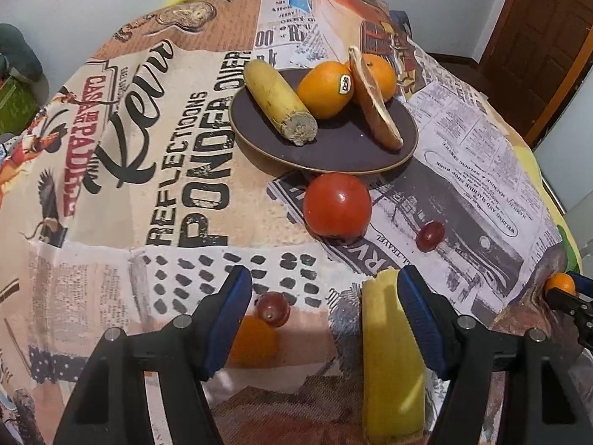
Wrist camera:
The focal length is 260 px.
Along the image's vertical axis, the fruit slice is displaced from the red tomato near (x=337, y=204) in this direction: up.
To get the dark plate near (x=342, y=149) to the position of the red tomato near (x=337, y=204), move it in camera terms 1 centimetre left, 5 centimetres down and 7 centimetres back.
